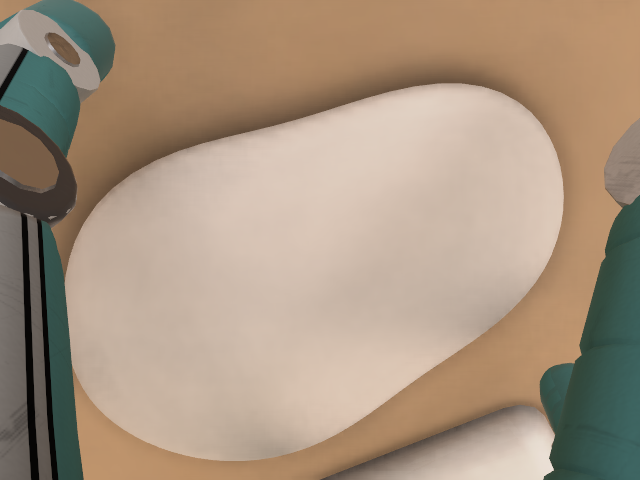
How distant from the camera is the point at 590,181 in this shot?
0.508 feet

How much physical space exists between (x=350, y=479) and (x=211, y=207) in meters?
0.153

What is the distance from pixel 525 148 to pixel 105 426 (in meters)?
0.198

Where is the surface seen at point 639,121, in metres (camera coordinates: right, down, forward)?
(0.040, -0.015, 0.060)

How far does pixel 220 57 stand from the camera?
0.440 ft

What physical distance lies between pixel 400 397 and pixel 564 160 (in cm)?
11.3

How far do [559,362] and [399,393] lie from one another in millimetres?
66

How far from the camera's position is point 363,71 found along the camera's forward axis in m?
0.137

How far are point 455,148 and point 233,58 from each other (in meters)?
0.067

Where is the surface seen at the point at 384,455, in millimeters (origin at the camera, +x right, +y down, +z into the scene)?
(30, 99, 219)

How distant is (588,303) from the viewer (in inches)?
7.05

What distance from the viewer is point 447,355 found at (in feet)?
0.556

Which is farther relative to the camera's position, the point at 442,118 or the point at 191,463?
the point at 191,463

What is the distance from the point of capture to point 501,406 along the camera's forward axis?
0.674 ft

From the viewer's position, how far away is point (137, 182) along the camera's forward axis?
13.9cm

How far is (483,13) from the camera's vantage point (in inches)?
5.11

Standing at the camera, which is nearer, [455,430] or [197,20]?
[197,20]

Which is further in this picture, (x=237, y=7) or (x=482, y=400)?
(x=482, y=400)

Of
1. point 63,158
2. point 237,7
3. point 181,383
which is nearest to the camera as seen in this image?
point 63,158

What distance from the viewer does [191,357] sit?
154mm

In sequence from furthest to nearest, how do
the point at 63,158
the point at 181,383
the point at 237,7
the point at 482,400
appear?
the point at 482,400 > the point at 181,383 > the point at 237,7 > the point at 63,158

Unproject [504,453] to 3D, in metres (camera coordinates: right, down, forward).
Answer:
(0.077, 0.089, 0.200)

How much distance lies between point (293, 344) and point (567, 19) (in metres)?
0.123
